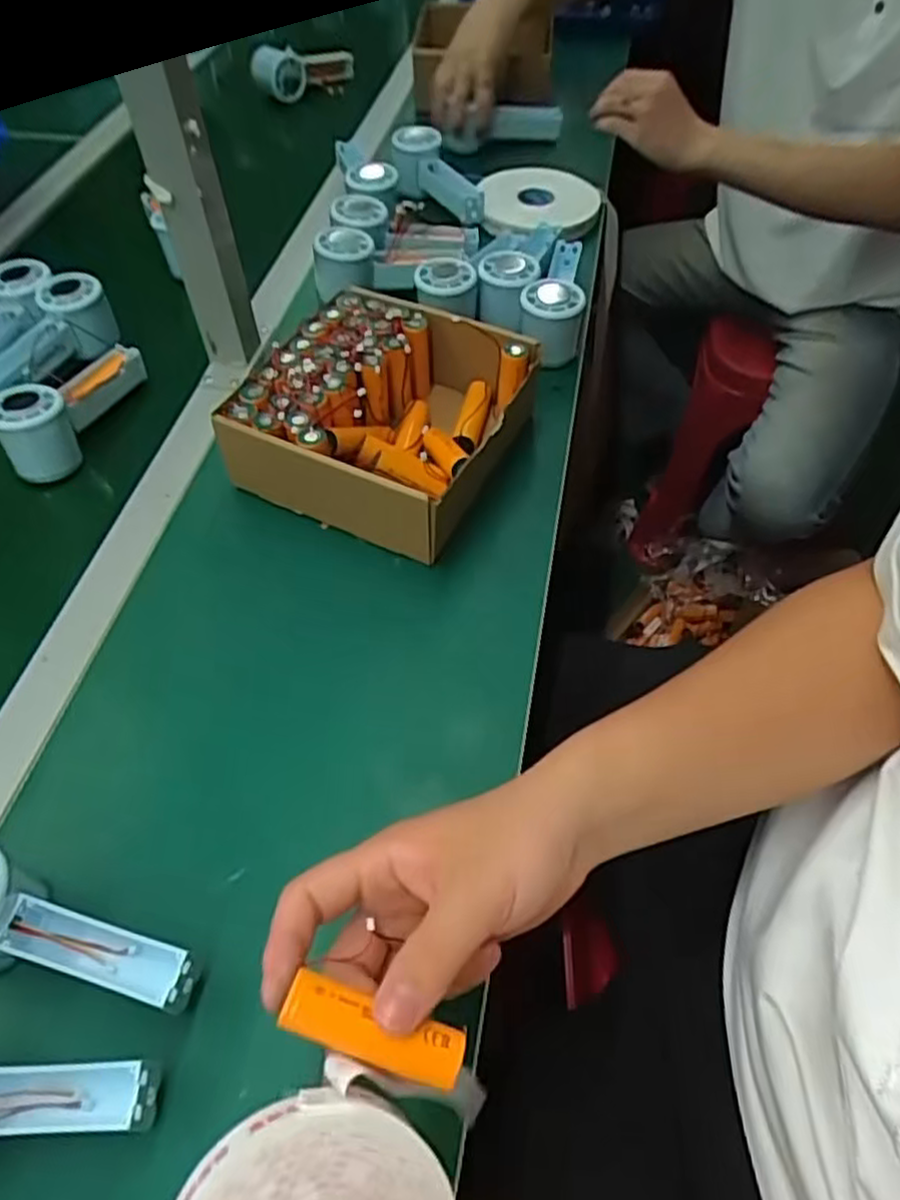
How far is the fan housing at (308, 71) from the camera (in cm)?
101.0
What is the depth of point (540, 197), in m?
0.837
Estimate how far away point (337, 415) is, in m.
0.550
